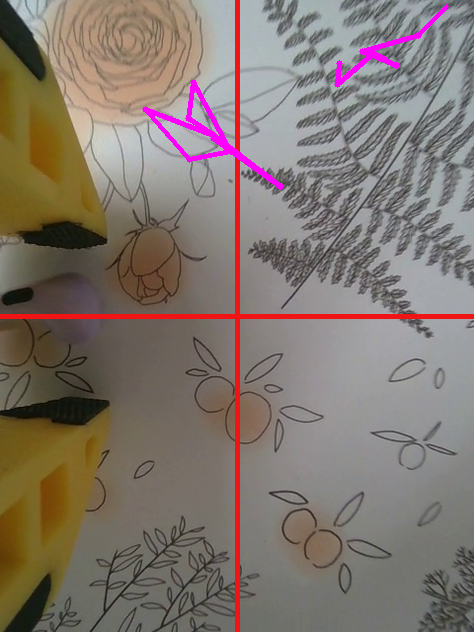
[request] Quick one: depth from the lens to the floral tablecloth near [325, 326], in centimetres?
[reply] 9.6cm
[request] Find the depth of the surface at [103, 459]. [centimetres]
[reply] 9.4cm
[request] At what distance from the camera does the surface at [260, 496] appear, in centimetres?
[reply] 9.4cm
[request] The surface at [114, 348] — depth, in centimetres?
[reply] 9.5cm
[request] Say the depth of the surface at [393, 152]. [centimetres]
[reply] 9.7cm
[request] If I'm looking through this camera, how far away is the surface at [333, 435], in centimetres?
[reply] 9.5cm
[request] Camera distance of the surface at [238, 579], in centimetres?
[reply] 9.4cm
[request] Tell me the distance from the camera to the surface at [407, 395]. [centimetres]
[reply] 9.5cm
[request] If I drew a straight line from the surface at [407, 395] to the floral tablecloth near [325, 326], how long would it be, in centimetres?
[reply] 2.7cm
